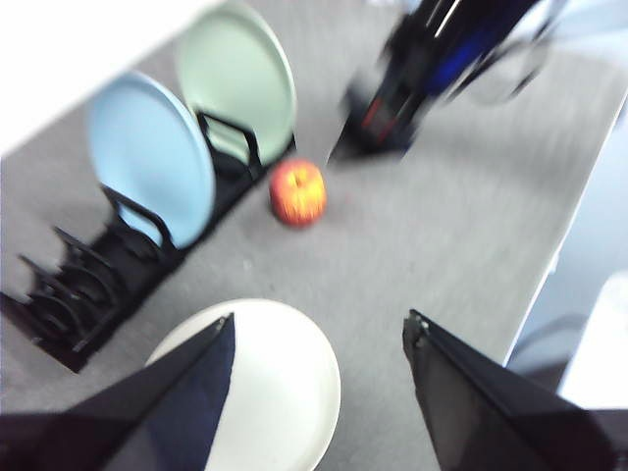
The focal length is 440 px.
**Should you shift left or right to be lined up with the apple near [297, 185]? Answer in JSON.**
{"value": "left"}

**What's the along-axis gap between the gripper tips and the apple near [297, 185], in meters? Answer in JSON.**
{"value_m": 0.407}

